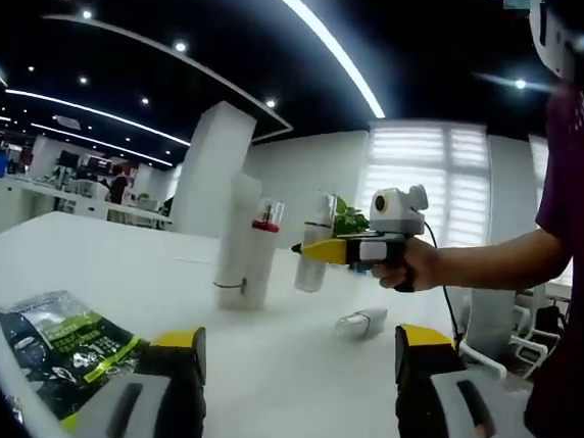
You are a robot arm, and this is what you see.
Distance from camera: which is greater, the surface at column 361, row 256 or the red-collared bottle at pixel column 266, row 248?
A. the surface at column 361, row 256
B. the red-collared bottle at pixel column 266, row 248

B

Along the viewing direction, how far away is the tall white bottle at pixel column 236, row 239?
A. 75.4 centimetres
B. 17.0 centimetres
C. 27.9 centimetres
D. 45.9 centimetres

C

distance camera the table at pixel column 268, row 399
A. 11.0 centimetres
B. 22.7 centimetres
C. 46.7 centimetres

A

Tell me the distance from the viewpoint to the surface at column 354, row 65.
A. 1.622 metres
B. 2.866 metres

A

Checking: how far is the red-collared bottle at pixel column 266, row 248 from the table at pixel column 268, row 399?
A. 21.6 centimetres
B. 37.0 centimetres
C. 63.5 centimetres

A

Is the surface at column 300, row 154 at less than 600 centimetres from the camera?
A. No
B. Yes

B

